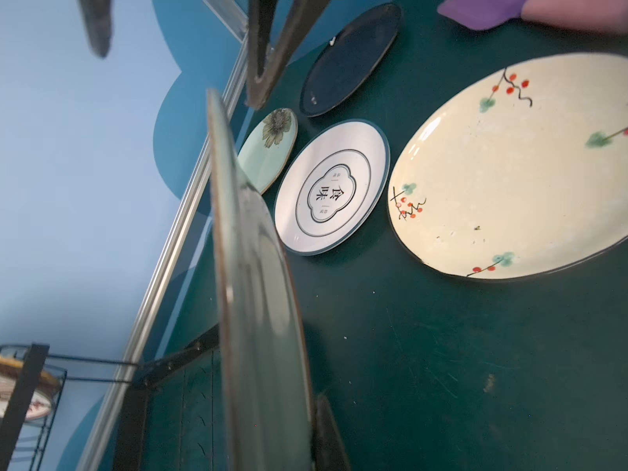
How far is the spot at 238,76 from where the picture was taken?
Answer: about 0.646 metres
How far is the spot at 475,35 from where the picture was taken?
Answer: about 0.352 metres
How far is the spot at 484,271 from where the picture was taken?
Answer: about 0.233 metres
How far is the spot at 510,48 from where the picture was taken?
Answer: about 0.317 metres
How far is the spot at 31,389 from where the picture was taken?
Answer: about 0.244 metres
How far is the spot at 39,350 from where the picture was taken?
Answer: about 0.268 metres
